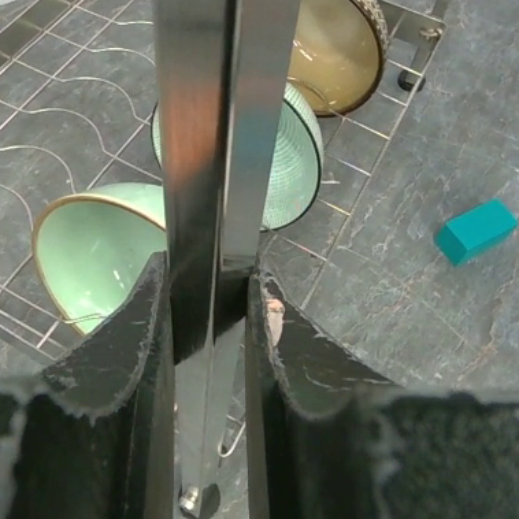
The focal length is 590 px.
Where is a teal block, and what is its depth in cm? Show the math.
Pixel: (482, 226)
Edges: (441, 250), (509, 212)
Size in pixels = sqrt((509 - 441)**2 + (250 - 212)**2) = 78 px
Physical size ~ 5.6 cm
Distance = focal length * physical size / size in pixels = 590 * 5.6 / 78 = 42.4 cm
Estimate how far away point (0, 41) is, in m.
0.53
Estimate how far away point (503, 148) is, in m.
0.49
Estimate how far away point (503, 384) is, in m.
0.38
